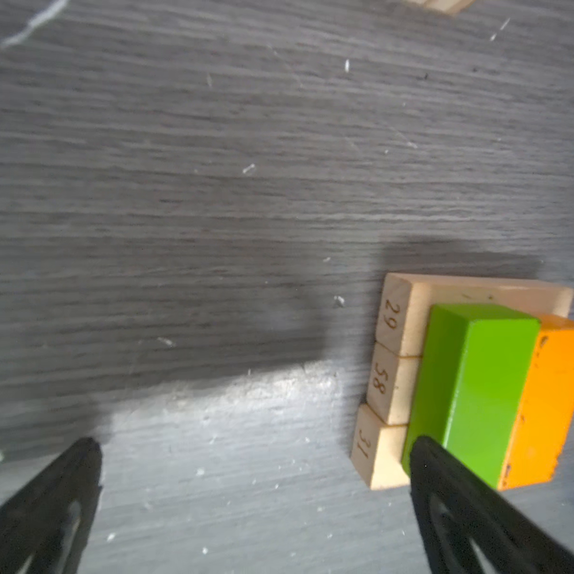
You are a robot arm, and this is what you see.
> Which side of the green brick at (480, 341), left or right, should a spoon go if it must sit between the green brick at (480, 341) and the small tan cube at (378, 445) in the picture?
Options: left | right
left
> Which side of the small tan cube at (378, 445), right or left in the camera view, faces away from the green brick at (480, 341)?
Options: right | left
left
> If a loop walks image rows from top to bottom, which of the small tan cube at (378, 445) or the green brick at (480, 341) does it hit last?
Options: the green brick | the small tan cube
the small tan cube
